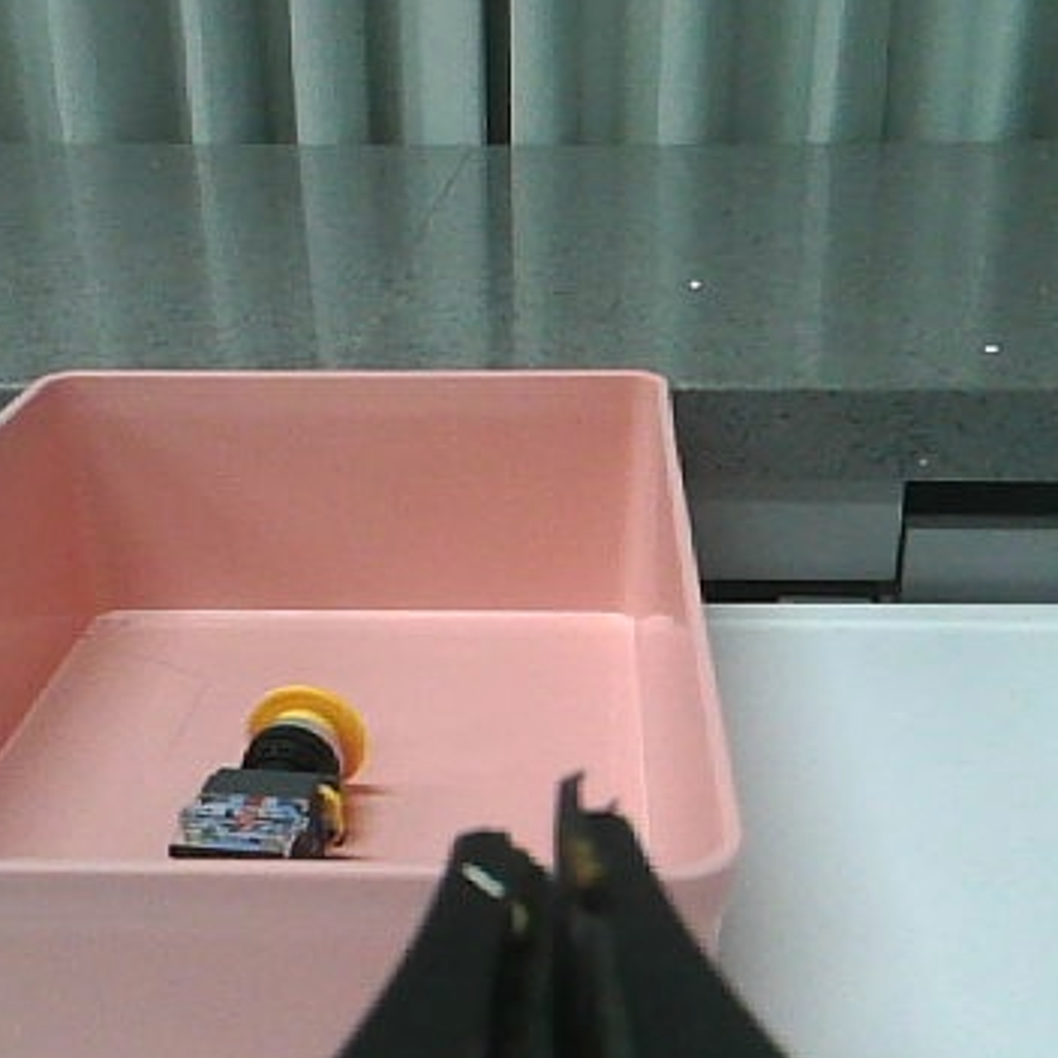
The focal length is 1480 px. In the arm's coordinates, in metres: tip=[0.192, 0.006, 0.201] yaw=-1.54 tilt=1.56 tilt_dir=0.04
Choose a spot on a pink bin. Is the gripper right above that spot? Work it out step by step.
Pink bin: pixel (142, 1053)
Where the gripper would land: below the picture
Offset right in the picture ≈ -0.088 m
Offset up in the picture ≈ 0.145 m
Picture right, in the arm's axes = (cos(yaw), sin(yaw)) = (cos(-1.54), sin(-1.54)) = (0.031, -1.000)
Picture up, in the arm's axes = (-sin(yaw), cos(yaw)) = (1.000, 0.031)
Move = offset right × picture right + offset up × picture up = -0.088 × (0.031, -1.000) + 0.145 × (1.000, 0.031) = (0.142, 0.092) m
New position = tip + move = (0.192, 0.006) + (0.142, 0.092) = (0.334, 0.098) m
Distance to move = √(0.142² + 0.092²) = 0.169 m
Lined up (within 0.02 m)? 0.169 ≥ 0.02, so no
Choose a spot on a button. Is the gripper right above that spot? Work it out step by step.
Button: pixel (281, 782)
Where the gripper would land: below the picture
Offset right in the picture ≈ -0.083 m
Offset up in the picture ≈ 0.275 m
Picture right, in the arm's axes = (cos(yaw), sin(yaw)) = (cos(-1.54), sin(-1.54)) = (0.031, -1.000)
Picture up, in the arm's axes = (-sin(yaw), cos(yaw)) = (1.000, 0.031)
Move = offset right × picture right + offset up × picture up = -0.083 × (0.031, -1.000) + 0.275 × (1.000, 0.031) = (0.272, 0.092) m
New position = tip + move = (0.192, 0.006) + (0.272, 0.092) = (0.464, 0.098) m
Distance to move = √(0.272² + 0.092²) = 0.287 m
Lined up (within 0.02 m)? 0.287 ≥ 0.02, so no
